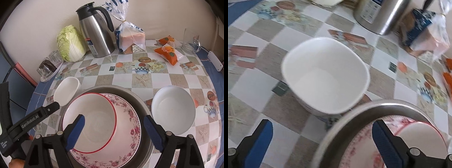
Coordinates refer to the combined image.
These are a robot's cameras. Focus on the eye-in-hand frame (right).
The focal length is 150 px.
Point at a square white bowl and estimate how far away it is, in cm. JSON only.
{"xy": [326, 74], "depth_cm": 26.3}
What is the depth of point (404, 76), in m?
0.309
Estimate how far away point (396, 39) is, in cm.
37.9
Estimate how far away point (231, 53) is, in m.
0.245
